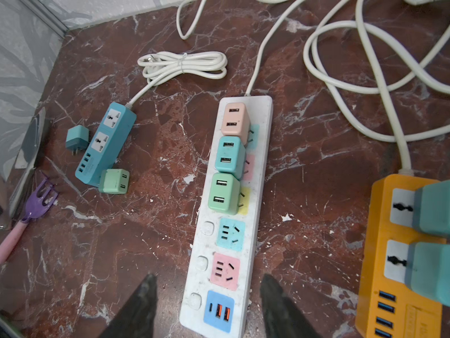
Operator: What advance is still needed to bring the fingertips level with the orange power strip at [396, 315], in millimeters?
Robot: Looks like 39 millimeters.
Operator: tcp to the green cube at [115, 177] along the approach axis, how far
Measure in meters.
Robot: 0.248 meters forward.
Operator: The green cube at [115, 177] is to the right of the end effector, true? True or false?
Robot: False.
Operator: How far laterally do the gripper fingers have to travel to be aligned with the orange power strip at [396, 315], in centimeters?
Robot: For the orange power strip at [396, 315]: 17.6 centimeters to the right.
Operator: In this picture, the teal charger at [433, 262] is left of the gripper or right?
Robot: Right, that's it.
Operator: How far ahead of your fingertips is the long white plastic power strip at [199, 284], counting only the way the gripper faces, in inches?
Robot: 3.9 inches forward.
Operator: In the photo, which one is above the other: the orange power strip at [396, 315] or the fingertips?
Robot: In the photo, the fingertips are above the orange power strip at [396, 315].
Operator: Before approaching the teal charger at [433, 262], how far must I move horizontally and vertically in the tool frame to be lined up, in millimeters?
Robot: The in-plane displacement from the gripper axis to the teal charger at [433, 262] amounts to 179 millimeters to the right and 38 millimeters down.
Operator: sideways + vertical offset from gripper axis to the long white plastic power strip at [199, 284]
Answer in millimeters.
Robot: In gripper coordinates, pointing the fingers straight at the long white plastic power strip at [199, 284] calls for a shift of 6 millimeters to the left and 143 millimeters down.
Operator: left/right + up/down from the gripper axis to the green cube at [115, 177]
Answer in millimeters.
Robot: To center the green cube at [115, 177] on the tool axis, the gripper moves 160 millimeters to the left and 77 millimeters down.
